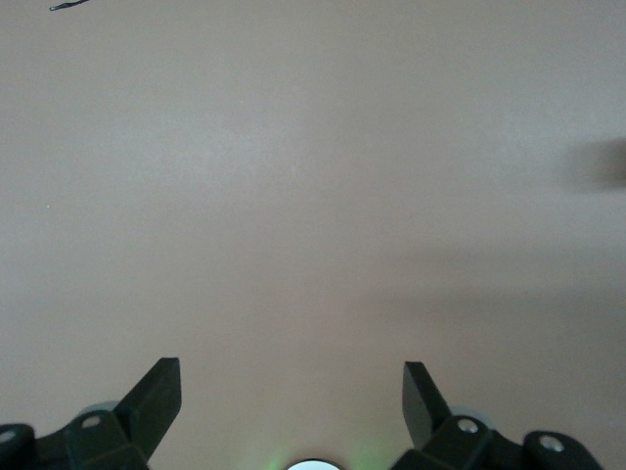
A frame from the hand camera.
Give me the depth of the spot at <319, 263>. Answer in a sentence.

The spot at <319, 263> appears at a camera distance of 64.6 centimeters.

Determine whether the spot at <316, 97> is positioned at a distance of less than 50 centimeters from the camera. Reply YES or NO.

NO

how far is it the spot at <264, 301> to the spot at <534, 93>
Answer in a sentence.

The 3D distance between the spot at <264, 301> and the spot at <534, 93> comes to 55.5 centimeters.

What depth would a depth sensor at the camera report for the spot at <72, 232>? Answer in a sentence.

Looking through the camera, the spot at <72, 232> is about 66.0 centimeters away.

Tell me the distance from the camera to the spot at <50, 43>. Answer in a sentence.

From the viewpoint of this photo, the spot at <50, 43> is 62.0 centimeters away.

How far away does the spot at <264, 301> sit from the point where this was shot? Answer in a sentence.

The distance from the camera to the spot at <264, 301> is 66.0 centimeters.

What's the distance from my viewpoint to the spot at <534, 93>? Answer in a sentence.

From the viewpoint of this photo, the spot at <534, 93> is 59.5 centimeters away.

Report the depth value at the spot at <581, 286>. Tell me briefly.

The camera depth at the spot at <581, 286> is 63.0 centimeters.

